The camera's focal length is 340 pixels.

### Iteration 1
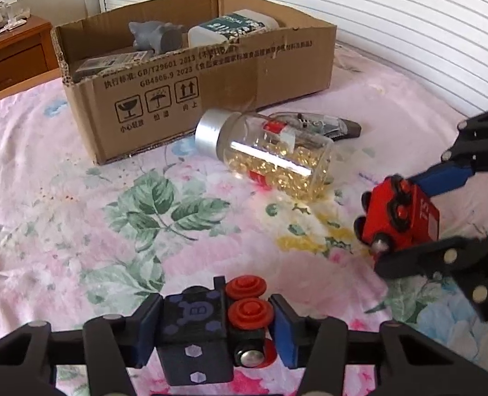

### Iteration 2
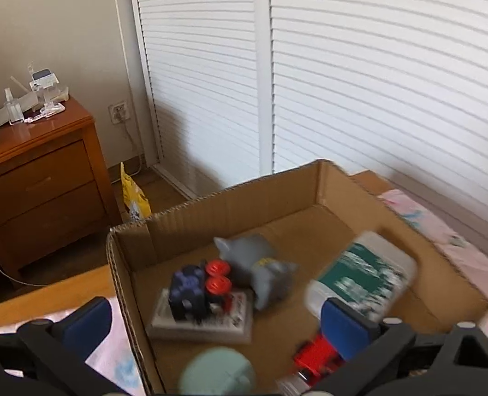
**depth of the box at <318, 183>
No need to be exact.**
402mm

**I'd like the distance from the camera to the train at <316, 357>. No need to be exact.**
208mm

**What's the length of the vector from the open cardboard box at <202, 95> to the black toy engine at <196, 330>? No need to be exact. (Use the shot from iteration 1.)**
200mm

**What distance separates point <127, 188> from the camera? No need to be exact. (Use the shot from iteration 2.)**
1002mm

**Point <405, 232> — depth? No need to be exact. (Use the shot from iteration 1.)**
169mm

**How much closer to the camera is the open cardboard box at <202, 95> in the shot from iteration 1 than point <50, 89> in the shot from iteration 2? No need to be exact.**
725mm

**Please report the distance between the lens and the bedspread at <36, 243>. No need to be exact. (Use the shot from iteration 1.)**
204mm

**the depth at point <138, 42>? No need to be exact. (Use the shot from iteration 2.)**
1240mm

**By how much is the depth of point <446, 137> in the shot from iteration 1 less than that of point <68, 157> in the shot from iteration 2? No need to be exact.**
618mm

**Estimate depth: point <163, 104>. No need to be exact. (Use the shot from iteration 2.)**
1307mm

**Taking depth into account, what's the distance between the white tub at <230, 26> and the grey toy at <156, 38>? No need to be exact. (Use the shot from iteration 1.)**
85mm

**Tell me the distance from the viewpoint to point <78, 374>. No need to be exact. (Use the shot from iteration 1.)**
145mm

